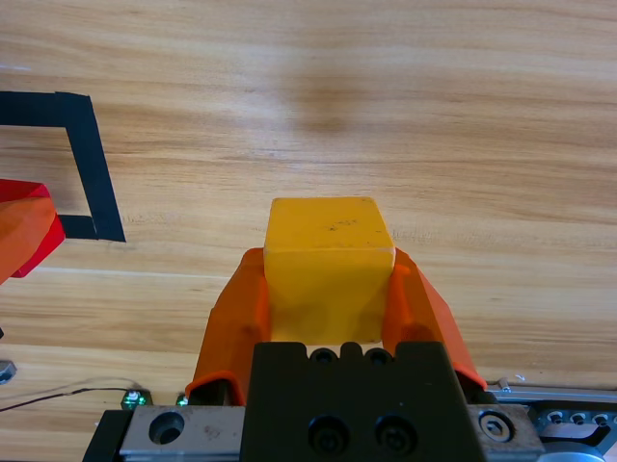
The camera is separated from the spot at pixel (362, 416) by 6.7 cm.
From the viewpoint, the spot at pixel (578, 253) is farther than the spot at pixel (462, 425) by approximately 20.5 cm.
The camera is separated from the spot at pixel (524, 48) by 19.8 cm.
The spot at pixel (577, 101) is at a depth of 21.3 cm.
